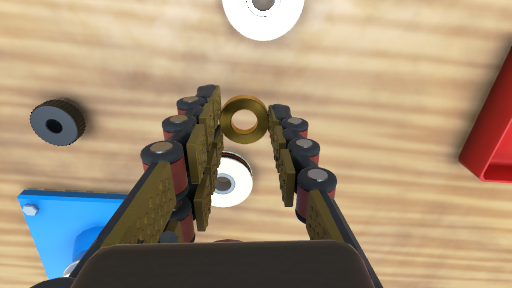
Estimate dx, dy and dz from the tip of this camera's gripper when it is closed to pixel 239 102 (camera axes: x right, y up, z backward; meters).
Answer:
(-0.004, 0.018, -0.009)

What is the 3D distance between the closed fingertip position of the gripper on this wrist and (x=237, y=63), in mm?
99

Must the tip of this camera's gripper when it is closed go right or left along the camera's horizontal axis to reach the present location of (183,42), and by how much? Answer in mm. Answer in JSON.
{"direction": "left", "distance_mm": 53}

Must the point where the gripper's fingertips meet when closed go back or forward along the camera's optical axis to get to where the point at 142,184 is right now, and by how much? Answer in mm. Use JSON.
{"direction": "back", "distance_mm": 83}

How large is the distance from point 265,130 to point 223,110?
30 millimetres

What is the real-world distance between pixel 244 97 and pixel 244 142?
30mm

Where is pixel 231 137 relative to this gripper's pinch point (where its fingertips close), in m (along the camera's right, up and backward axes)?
(-0.010, -0.003, -0.020)

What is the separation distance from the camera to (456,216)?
336mm

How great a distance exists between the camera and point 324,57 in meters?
0.246

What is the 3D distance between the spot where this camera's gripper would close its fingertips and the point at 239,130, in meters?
0.024

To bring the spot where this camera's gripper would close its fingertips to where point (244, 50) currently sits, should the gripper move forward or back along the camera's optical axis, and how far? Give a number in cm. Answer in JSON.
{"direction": "forward", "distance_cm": 7.2}

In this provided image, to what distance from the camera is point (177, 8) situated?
0.225 metres

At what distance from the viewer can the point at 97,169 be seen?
29.2 cm

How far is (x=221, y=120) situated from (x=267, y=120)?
29 millimetres

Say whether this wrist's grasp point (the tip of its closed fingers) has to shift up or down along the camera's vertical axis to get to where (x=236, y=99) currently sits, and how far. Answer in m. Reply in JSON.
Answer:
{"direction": "up", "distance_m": 0.020}

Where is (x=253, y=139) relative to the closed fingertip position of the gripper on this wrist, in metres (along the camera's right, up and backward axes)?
(0.005, -0.004, -0.021)

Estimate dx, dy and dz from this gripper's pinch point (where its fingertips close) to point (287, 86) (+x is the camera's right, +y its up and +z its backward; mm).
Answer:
(35, 44, -88)

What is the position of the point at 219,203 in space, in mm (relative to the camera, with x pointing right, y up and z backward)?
(-38, -61, -297)

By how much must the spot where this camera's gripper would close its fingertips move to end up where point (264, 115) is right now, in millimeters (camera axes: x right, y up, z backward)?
(12, 11, -14)

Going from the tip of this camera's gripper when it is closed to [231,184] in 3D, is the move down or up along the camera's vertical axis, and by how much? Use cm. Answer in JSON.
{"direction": "down", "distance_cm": 4.7}
